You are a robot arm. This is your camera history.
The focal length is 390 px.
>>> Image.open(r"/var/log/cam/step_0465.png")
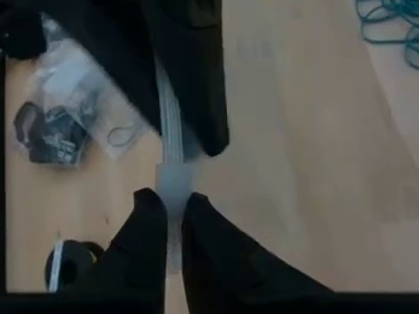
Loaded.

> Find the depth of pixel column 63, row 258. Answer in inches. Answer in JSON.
{"value_in": 16.3}
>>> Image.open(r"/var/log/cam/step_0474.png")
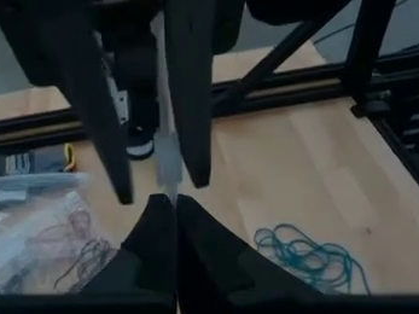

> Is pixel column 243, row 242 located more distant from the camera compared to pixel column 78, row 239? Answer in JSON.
{"value": false}
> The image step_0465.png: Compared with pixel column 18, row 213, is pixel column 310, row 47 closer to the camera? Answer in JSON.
{"value": true}
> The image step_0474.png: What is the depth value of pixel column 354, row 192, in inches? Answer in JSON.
{"value_in": 23.0}
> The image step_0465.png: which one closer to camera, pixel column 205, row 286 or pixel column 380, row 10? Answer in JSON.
{"value": "pixel column 205, row 286"}
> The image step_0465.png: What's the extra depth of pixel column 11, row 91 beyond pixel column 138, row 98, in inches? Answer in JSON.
{"value_in": 17.6}
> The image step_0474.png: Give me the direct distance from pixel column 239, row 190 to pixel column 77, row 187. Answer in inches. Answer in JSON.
{"value_in": 9.7}
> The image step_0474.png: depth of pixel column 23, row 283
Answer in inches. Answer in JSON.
{"value_in": 18.9}
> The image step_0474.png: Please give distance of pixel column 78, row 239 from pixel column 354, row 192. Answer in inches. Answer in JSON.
{"value_in": 15.3}
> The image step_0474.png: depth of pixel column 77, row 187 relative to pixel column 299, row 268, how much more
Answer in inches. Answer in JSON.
{"value_in": 3.1}
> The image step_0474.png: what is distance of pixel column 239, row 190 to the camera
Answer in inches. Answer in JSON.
{"value_in": 23.2}
